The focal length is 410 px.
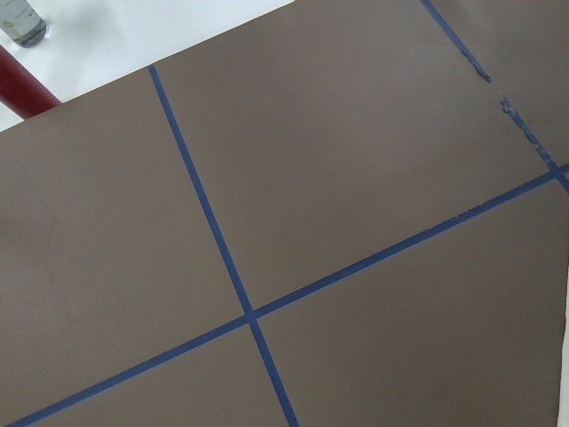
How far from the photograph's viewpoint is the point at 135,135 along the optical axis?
0.577 meters

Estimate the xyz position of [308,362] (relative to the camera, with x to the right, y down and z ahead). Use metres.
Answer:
(0.026, 0.161, 0.453)

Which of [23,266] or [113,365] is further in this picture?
[23,266]

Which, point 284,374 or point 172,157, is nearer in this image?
point 284,374

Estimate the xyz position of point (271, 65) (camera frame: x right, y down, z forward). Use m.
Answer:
(-0.019, -0.215, 0.590)

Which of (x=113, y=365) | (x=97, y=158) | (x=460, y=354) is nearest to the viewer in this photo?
(x=460, y=354)

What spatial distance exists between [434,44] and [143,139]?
42.2cm

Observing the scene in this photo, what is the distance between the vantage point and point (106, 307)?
0.500 meters

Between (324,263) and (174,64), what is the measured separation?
37.1 cm

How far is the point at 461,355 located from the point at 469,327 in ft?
0.101

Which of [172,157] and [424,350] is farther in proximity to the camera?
[172,157]

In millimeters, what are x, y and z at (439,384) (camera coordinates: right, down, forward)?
(161, 176, 431)

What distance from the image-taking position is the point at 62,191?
561mm

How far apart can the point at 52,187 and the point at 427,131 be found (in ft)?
1.658

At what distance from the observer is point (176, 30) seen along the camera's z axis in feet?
2.475

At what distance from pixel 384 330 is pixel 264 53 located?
16.21 inches

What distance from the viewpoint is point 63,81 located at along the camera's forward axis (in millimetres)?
746

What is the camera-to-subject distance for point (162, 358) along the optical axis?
18.58 inches

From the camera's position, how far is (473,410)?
1.377ft

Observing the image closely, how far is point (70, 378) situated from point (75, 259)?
0.143 metres

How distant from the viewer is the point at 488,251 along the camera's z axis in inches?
18.50

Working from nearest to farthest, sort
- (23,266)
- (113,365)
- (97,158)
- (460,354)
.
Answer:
1. (460,354)
2. (113,365)
3. (23,266)
4. (97,158)

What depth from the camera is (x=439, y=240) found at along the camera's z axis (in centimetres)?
48.0
